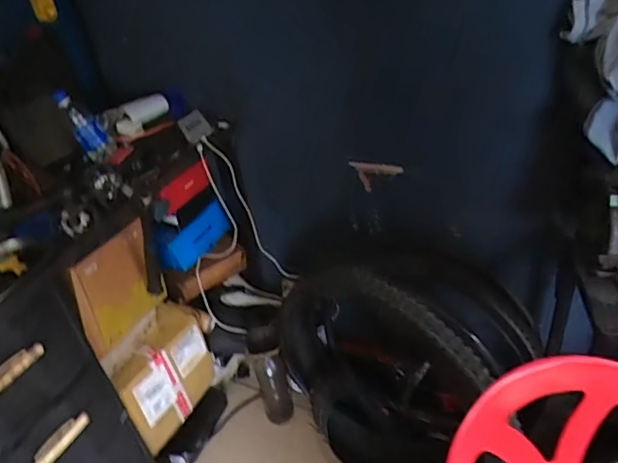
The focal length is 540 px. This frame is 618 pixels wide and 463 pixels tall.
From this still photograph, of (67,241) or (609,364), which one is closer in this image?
(609,364)

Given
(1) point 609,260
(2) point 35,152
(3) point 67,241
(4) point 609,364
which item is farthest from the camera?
(2) point 35,152

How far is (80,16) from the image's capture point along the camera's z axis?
150.6 cm

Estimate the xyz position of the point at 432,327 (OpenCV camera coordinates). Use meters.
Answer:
(0.244, 0.190, 1.068)

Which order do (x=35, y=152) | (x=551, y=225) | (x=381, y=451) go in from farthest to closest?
(x=381, y=451), (x=35, y=152), (x=551, y=225)

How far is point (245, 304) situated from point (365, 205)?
20.67 inches

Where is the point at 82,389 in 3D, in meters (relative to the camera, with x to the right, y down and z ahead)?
(-0.479, 0.333, 1.147)

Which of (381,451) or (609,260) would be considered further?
(381,451)

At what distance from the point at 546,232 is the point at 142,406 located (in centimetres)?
104.8

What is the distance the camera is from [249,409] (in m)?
1.71

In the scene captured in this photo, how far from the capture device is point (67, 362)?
43.39 inches

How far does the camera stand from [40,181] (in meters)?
1.18

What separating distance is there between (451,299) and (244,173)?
683mm

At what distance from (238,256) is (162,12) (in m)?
0.70

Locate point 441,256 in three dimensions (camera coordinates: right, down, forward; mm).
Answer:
(328, 62, 1345)

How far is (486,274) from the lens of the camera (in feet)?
4.40

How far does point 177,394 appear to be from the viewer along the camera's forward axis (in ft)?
4.82

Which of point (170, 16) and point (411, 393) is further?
point (411, 393)

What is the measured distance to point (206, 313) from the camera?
156.9 centimetres

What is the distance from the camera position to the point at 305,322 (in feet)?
5.10

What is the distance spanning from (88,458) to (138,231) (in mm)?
512

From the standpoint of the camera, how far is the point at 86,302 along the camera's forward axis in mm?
1182

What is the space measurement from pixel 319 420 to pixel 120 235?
71.2 centimetres
